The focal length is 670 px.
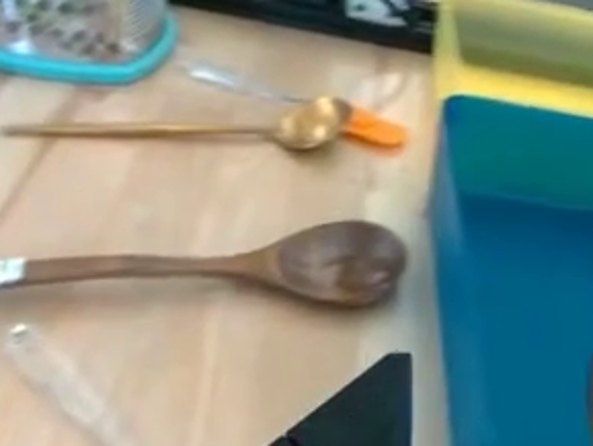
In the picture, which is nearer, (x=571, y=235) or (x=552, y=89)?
(x=571, y=235)

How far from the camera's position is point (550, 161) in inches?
16.35

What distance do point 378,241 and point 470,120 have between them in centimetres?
10.3

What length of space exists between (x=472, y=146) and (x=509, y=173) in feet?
0.108

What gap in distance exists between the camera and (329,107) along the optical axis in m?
0.455

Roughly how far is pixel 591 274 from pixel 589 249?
0.023 meters

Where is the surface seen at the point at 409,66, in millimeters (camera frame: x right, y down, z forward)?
(96, -131, 565)

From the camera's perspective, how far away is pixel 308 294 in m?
0.341

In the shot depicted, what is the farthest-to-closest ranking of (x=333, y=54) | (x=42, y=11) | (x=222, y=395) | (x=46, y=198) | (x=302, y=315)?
(x=333, y=54) > (x=42, y=11) > (x=46, y=198) > (x=302, y=315) > (x=222, y=395)

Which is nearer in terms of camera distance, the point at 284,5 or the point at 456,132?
the point at 456,132

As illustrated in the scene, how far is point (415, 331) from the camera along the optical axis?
34.3 centimetres

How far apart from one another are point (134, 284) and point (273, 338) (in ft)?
0.244

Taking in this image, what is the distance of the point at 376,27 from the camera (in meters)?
0.578

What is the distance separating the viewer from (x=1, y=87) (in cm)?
46.7

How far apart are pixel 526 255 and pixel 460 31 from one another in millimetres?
247

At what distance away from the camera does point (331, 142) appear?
1.525ft

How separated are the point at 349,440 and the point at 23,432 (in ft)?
0.812

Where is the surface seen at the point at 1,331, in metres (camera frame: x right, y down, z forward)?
(-0.127, 0.049, 0.323)

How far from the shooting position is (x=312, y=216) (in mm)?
405

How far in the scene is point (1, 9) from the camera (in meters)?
0.464

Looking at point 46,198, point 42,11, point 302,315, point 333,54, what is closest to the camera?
point 302,315

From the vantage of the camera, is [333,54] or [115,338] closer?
[115,338]

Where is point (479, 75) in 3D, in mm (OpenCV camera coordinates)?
(159, -129, 572)
